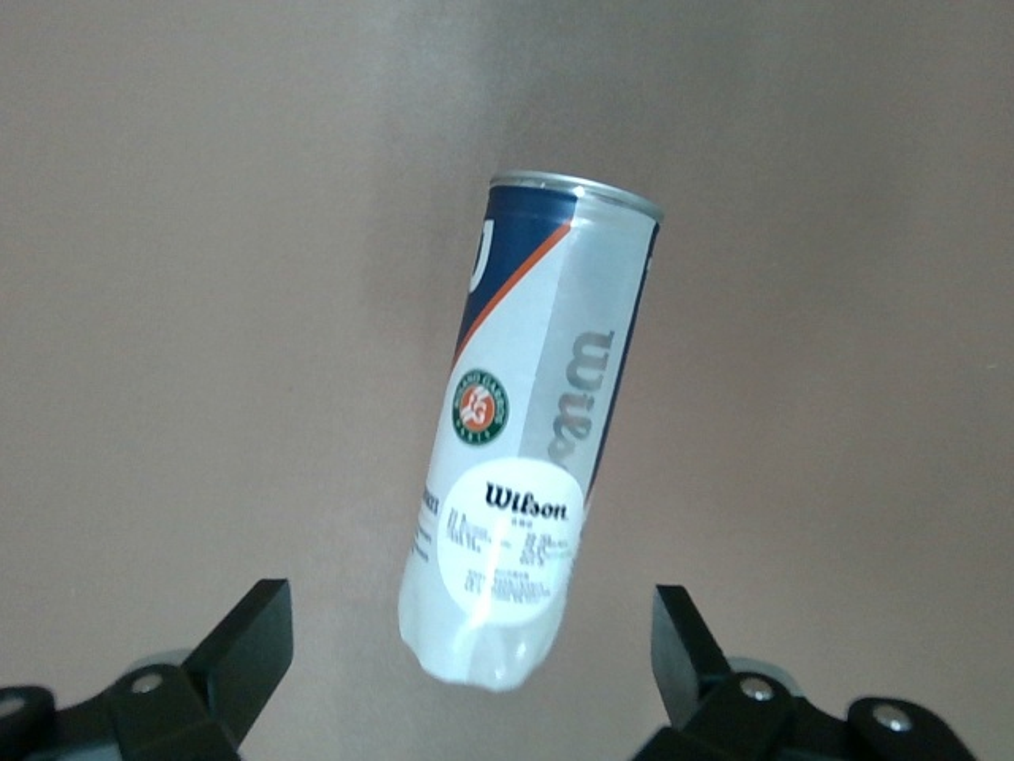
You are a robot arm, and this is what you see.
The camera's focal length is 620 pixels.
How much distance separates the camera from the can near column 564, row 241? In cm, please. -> 22.8 cm.
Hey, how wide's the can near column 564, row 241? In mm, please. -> 67 mm.
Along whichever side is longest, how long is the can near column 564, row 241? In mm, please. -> 210 mm.
